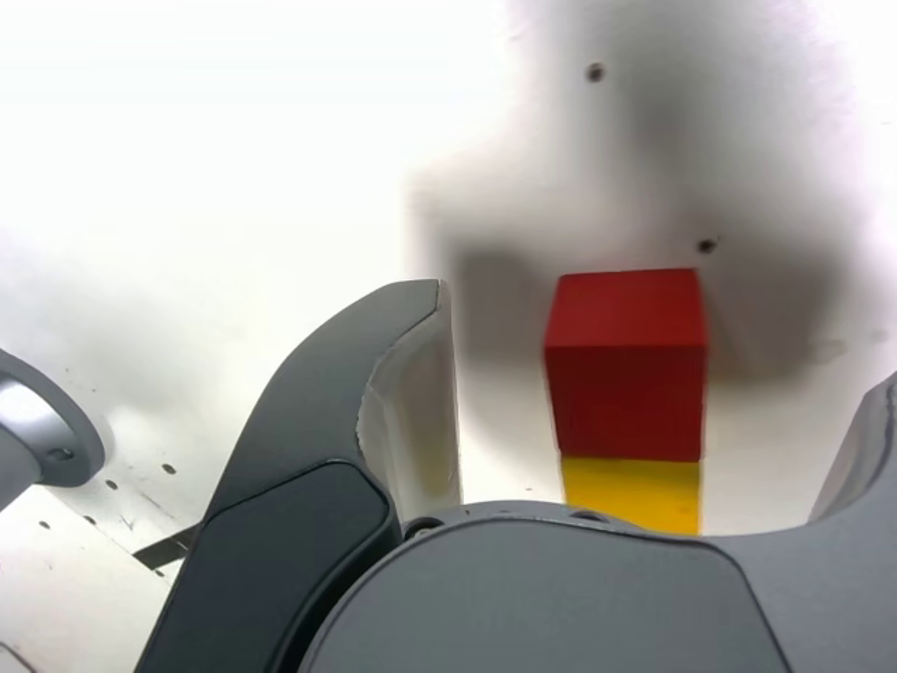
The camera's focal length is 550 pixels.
Query: width of the red cube at [627, 362] (cm)? Tell me briefly.
Result: Something like 4.0 centimeters.
Query: What is the distance between the camera and the yellow cube at [631, 494] (cm)? Answer in a sentence.
Result: The camera is 16.4 centimeters from the yellow cube at [631, 494].
Query: Could you tell me how far apart the red cube at [627, 362] and the yellow cube at [631, 494] really are (cm)? Tell me briefly.
Result: Estimated: 4.8 centimeters.
Query: Distance of the red cube at [627, 362] from the lens (cm)? Answer in a sentence.
Result: It's about 14.1 centimeters away.
